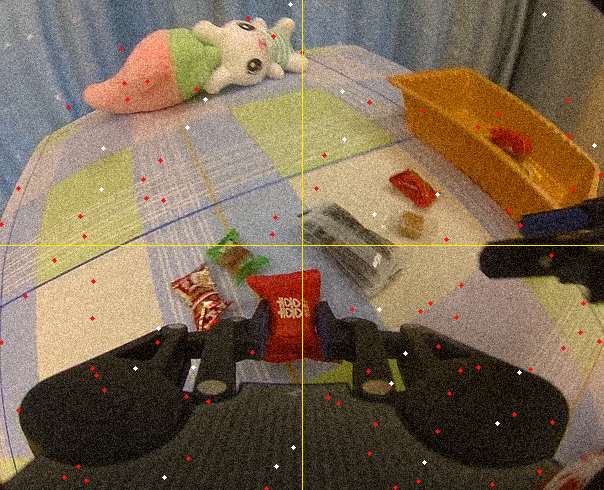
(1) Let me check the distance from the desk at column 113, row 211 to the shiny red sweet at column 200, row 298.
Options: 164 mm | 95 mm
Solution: 164 mm
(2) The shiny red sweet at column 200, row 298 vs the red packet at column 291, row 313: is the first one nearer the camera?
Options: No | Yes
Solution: No
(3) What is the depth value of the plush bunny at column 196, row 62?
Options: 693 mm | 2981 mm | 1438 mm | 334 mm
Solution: 334 mm
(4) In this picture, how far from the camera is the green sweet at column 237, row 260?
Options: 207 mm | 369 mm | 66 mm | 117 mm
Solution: 207 mm
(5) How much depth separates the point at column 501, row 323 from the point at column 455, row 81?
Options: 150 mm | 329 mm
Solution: 150 mm
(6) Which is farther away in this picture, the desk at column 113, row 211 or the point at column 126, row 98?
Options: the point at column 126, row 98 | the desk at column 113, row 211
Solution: the point at column 126, row 98
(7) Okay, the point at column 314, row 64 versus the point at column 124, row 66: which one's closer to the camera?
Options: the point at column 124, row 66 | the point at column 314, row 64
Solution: the point at column 124, row 66
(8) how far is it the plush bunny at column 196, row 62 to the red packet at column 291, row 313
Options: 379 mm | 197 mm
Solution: 379 mm
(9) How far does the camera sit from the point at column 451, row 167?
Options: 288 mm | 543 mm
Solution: 288 mm
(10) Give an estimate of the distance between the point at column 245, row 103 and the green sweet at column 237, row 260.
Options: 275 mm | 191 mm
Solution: 275 mm
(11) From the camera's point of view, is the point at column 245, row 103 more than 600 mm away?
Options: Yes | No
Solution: No
